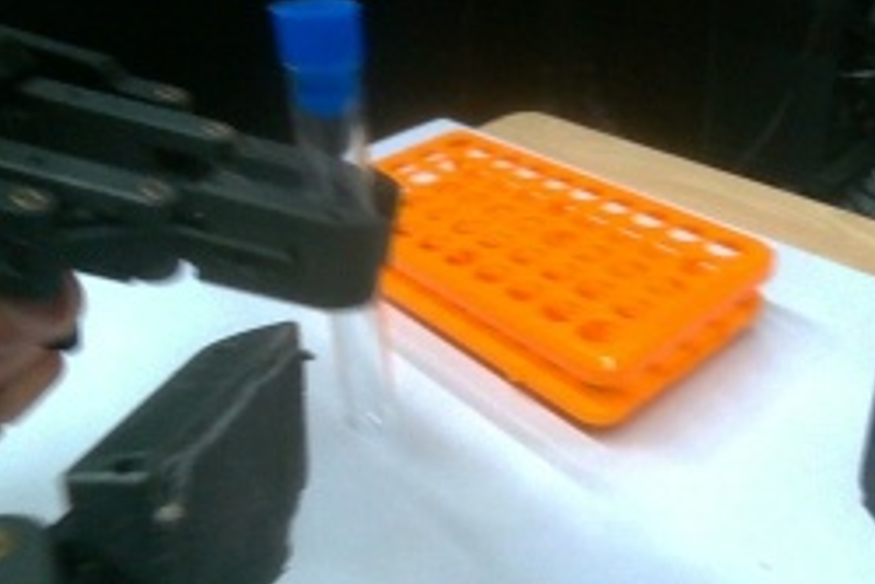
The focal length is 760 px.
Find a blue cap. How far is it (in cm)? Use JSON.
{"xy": [316, 22], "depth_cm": 14.6}
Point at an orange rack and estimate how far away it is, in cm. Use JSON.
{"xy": [589, 288], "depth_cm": 34.8}
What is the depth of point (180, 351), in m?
0.408
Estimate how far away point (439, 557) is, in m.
0.288
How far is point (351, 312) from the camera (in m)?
0.176
